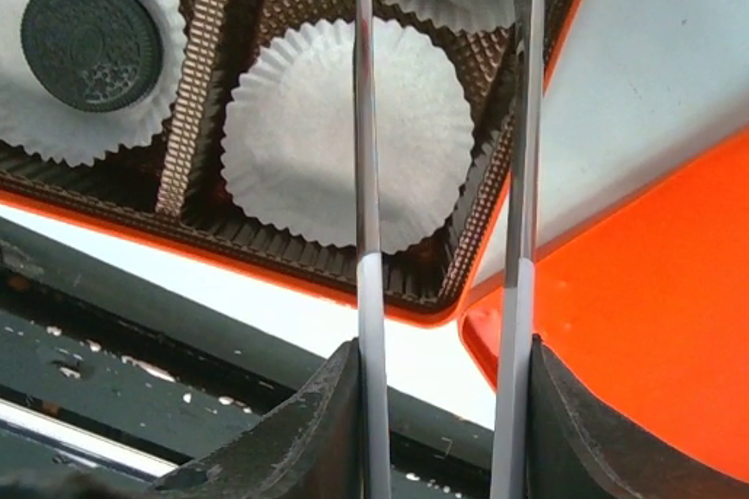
[request] How distant is the black cookie located at (92, 40) from the gripper fingertips (cm)? Roughly is fine. Tell me briefly.
[reply] Something like 18cm.
